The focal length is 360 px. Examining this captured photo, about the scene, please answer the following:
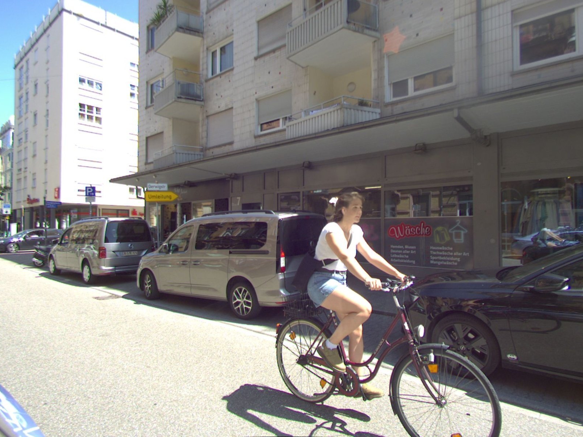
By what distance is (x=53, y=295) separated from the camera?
8494 mm

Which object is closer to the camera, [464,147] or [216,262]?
[216,262]

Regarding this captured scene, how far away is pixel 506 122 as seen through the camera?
7568mm

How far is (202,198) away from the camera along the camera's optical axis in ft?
51.1

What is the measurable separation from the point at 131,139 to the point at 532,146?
3088cm

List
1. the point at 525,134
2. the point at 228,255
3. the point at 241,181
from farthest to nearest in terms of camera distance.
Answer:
the point at 241,181 > the point at 525,134 > the point at 228,255

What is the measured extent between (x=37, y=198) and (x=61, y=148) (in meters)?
7.05

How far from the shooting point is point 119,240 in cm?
975

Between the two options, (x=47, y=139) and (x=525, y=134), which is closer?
(x=525, y=134)

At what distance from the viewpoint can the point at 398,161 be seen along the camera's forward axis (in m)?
9.72

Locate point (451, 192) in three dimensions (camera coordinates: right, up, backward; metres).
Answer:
(6.62, 1.04, -15.07)

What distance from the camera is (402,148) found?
964cm

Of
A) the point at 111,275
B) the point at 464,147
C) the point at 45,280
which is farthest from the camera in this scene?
the point at 45,280

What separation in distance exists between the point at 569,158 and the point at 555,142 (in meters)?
0.42

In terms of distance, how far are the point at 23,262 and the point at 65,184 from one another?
39.2 ft

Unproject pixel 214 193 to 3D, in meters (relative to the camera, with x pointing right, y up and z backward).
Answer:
(-3.17, 1.02, -14.90)

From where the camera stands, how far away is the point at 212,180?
15165mm

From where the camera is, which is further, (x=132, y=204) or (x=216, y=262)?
(x=132, y=204)

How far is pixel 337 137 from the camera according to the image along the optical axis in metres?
8.99

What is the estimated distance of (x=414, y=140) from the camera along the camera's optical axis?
898 centimetres

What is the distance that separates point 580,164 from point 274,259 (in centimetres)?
636

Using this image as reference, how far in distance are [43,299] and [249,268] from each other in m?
5.23

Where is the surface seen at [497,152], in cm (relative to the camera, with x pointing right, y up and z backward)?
(455, 141, -804)
